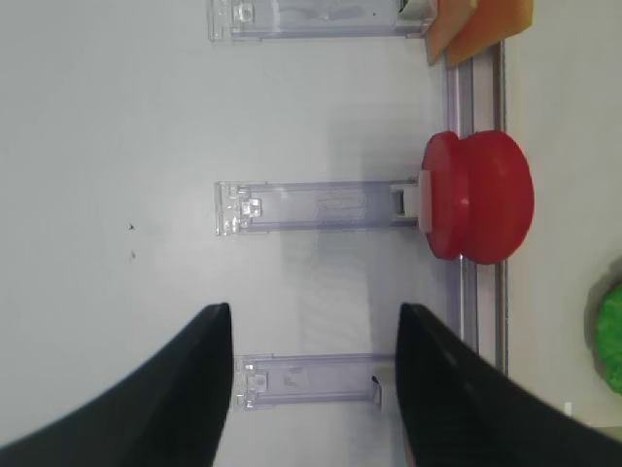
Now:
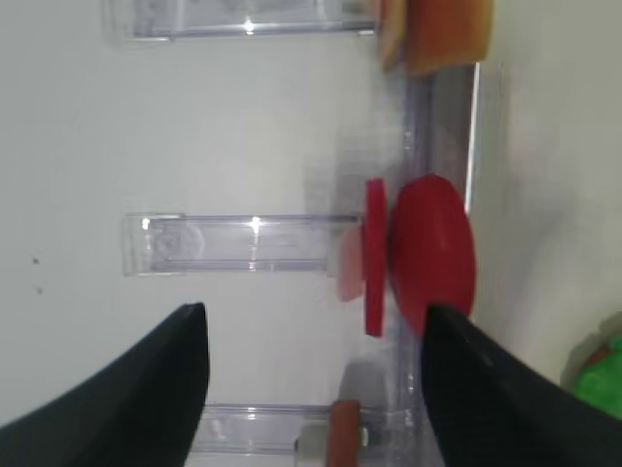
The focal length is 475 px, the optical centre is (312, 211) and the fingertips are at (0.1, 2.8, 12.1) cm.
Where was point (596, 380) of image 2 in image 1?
[615, 307]
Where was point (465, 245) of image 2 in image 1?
[526, 180]
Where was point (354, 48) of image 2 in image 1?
[403, 48]
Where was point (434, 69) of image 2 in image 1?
[479, 51]
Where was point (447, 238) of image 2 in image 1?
[512, 172]
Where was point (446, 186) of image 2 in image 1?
[504, 136]
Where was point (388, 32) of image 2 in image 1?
[443, 28]
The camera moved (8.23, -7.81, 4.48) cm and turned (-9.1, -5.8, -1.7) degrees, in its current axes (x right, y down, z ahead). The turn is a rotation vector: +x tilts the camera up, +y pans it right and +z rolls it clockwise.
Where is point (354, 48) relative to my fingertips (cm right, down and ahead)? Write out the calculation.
In image 1: (403, 48)
Lens distortion: small
With the camera's turn undone = (403, 48) rotated by (9.1, 5.8, 1.7) degrees = (469, -44)
Disparity in x = 469 - 354 = 115 px
Pixels from centre = 469 - 312 = 157 px
Depth = (focal length · move right - pixels from centre · move ahead) / disparity = (475 · 8.23 - 157 · 4.48) / 115 = (3909.25 - 703.36) / 115 = 3205.89 / 115 = 27.9 cm
Right of the camera = (x - centre x) · depth / focal length = (354 - 312) · 27.9 / 475 = 2.5 cm
Down from the camera = (y - centre y) · depth / focal length = (48 - 211) · 27.9 / 475 = -9.6 cm
From the fingertips = (right, down, depth) - fingertips = (2.5, -9.6, 27.9) - (0.1, 2.8, 12.1) = (2.4, -12.4, 15.8) cm
Between the fingers? no
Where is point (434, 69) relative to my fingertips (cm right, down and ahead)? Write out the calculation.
In image 1: (479, 51)
Lens distortion: small
With the camera's turn undone = (479, 51) rotated by (9.1, 5.8, 1.7) degrees = (556, -42)
Disparity in x = 556 - 434 = 122 px
Pixels from centre = 556 - 312 = 244 px
Depth = (focal length · move right - pixels from centre · move ahead) / disparity = (475 · 8.23 - 244 · 4.48) / 122 = (3909.25 - 1093.12) / 122 = 2816.13 / 122 = 23.1 cm
Right of the camera = (x - centre x) · depth / focal length = (434 - 312) · 23.1 / 475 = 5.9 cm
Down from the camera = (y - centre y) · depth / focal length = (69 - 211) · 23.1 / 475 = -6.9 cm
From the fingertips = (right, down, depth) - fingertips = (5.9, -6.9, 23.1) - (0.1, 2.8, 12.1) = (5.8, -9.7, 11.0) cm
Between the fingers? no
